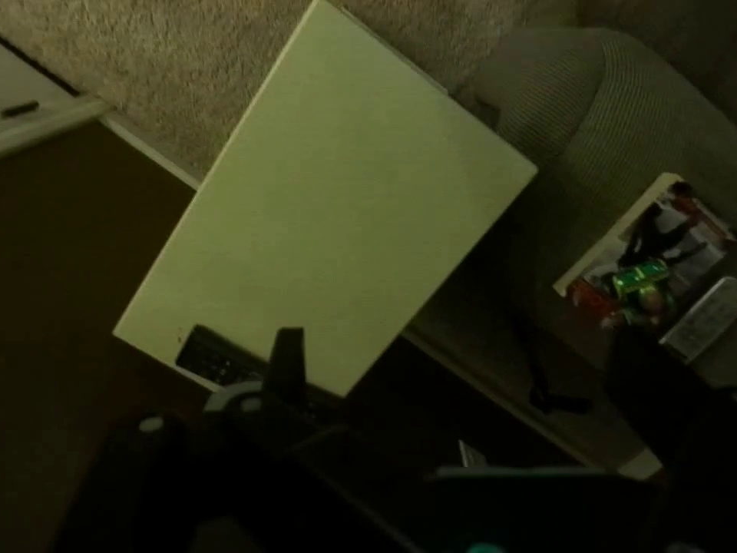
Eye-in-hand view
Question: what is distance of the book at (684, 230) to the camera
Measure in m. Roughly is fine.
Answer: 0.61

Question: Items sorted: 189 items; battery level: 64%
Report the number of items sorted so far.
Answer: 189 items

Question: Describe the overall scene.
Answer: This is a dimly lit indoor scene with a large pale rectangular surface in the middle and carpet behind it. A remote lies on its lower-left corner, and ribbed upholstery with a few colorful items on it is on the right. Dark gripper parts block much of the bottom of the view.

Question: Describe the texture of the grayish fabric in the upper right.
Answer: Ribbed, with fine parallel lines

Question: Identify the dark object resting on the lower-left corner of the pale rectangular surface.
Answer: It is a black remote control with buttons.

